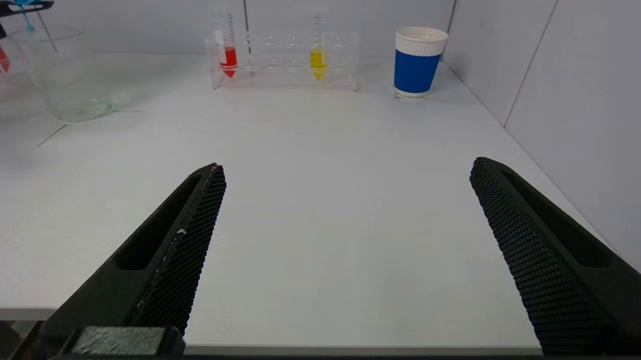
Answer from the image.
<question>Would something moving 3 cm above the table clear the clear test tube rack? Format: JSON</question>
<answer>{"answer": false}</answer>
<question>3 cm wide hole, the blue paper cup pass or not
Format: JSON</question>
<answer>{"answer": false}</answer>
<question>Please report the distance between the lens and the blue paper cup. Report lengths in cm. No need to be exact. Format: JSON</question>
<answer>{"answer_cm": 47}</answer>
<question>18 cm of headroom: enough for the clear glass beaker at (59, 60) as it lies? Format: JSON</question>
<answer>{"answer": true}</answer>
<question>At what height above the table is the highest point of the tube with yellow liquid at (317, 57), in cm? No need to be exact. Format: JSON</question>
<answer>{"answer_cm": 7}</answer>
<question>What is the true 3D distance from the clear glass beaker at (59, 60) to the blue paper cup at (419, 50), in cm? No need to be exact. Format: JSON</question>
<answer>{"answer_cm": 46}</answer>
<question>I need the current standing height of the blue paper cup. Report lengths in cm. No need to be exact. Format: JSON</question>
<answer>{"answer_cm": 9}</answer>
